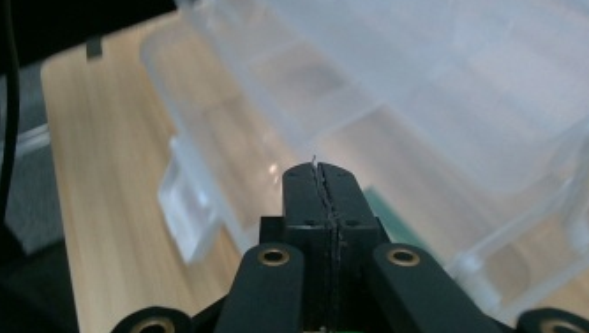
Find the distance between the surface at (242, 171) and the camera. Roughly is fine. It's roughly 0.36m from the lens.
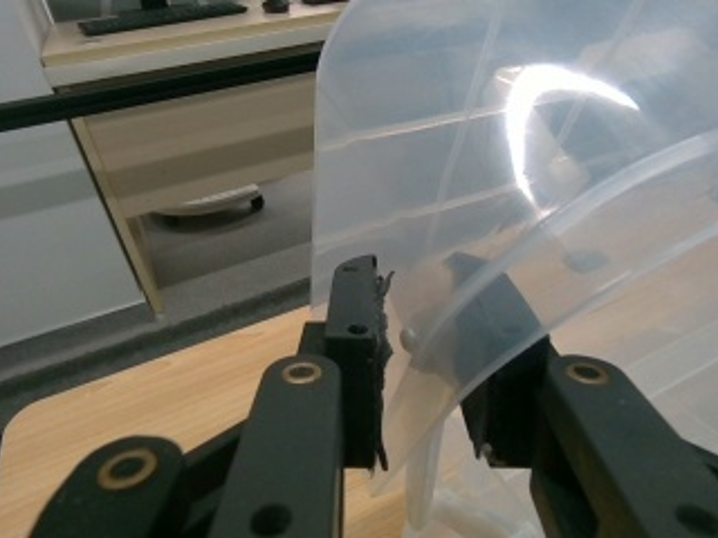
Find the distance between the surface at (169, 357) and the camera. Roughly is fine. It's roughly 0.44m from the lens.
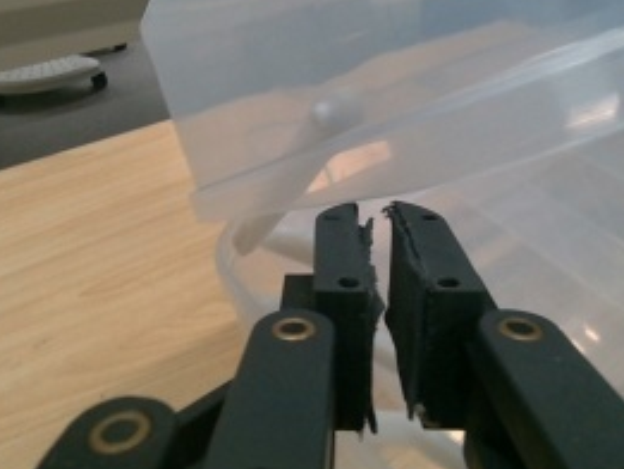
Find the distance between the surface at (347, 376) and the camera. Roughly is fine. It's roughly 0.08m from the lens.
